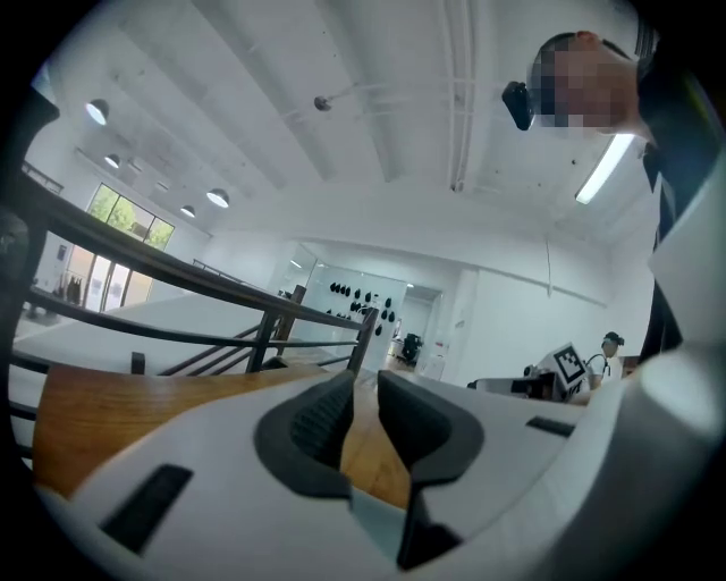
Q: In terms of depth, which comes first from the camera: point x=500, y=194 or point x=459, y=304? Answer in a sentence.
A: Point x=500, y=194 is closer.
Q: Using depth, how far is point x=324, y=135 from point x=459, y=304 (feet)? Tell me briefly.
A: Looks like 12.5 feet.
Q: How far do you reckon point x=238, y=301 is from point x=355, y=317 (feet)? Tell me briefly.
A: Looks like 12.4 feet.
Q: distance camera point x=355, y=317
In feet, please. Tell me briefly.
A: Depth: 14.0 feet.
